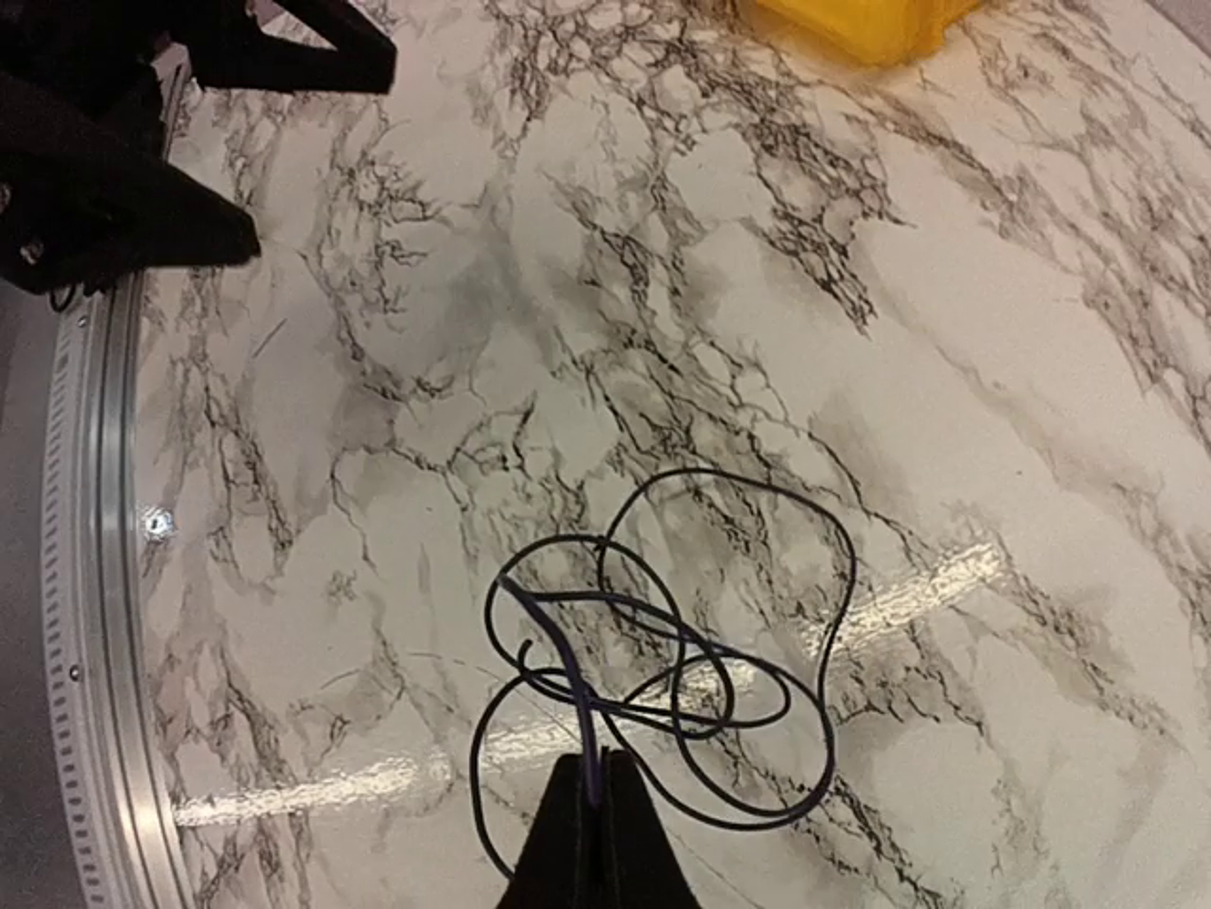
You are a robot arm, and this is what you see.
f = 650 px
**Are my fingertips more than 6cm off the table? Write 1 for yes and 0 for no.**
1

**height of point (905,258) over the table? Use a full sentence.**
Point (905,258) is 0.0cm above the table.

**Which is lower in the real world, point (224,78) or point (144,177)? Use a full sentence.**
Of point (224,78) and point (144,177), point (224,78) is lower.

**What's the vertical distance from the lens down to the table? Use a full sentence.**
The lens's height over the table is 22.5cm.

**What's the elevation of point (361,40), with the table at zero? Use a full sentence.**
Point (361,40) is 15.0cm above the table.

